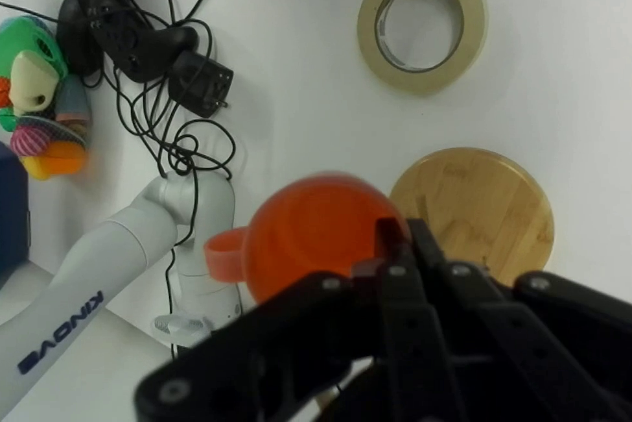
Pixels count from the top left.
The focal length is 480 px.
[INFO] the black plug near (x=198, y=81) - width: 7 centimeters
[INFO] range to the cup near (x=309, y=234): 18 centimeters
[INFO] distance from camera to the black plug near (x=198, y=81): 52 centimeters
